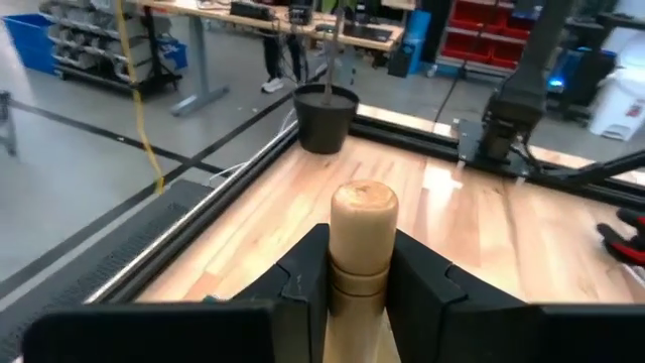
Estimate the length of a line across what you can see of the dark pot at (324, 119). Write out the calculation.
True span ~ 9.5 cm
Opposite edges: (297, 118), (352, 118)
Apparent span = 352 - 297 = 55 px
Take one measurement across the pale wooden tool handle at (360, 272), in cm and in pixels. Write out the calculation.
True span ~ 1.5 cm
Opposite edges: (330, 270), (387, 274)
Apparent span = sqrt((387 - 330)**2 + (274 - 270)**2) = 57 px
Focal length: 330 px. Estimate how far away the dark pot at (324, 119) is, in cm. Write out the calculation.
Distance from the camera = focal length * true span / apparent span = 330 * 9.5 / 55 = 57.0 cm
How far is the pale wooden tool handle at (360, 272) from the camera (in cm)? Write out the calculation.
Distance from the camera = focal length * true span / apparent span = 330 * 1.5 / 57 = 8.7 cm
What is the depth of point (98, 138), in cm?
211.1
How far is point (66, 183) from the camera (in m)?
1.728
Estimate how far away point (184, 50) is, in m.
3.234
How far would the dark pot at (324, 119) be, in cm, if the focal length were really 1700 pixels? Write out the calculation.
Distance from the camera = focal length * true span / apparent span = 1700 * 9.5 / 55 = 293.6 cm
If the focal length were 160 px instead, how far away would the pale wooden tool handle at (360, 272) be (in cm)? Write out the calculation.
Distance from the camera = focal length * true span / apparent span = 160 * 1.5 / 57 = 4.2 cm
